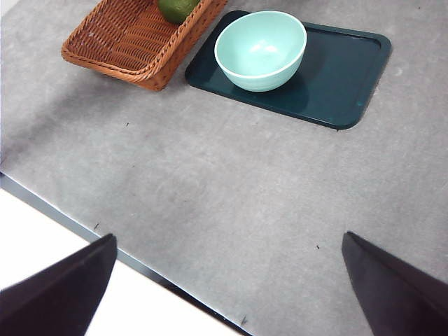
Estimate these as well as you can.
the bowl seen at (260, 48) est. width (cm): 12.0
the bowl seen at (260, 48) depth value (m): 0.464
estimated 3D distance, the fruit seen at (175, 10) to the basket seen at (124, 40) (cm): 11.3
